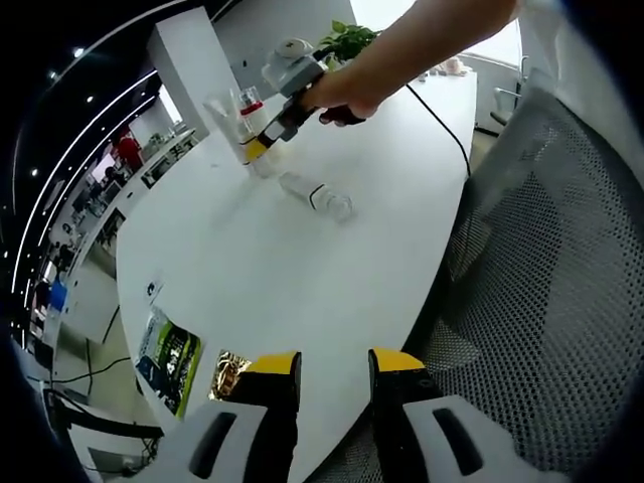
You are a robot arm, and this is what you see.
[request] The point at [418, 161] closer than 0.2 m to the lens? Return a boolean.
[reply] false
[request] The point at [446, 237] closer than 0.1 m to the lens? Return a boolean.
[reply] false
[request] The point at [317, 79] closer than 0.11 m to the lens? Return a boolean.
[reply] false
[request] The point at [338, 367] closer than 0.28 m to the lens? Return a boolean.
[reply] true
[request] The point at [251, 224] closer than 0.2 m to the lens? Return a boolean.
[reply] false
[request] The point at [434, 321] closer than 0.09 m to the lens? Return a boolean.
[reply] false
